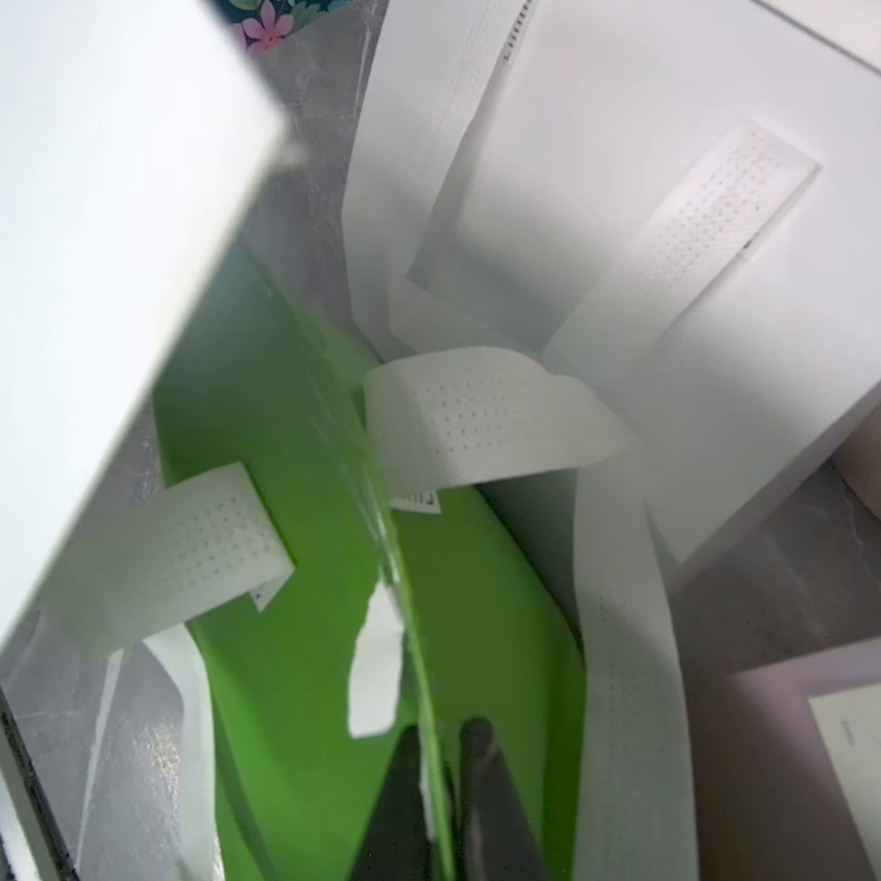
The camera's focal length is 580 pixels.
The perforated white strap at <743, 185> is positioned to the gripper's right.
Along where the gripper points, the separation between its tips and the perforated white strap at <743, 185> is 0.101 m.
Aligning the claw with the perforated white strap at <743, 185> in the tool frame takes 0.080 m right and 0.071 m up.
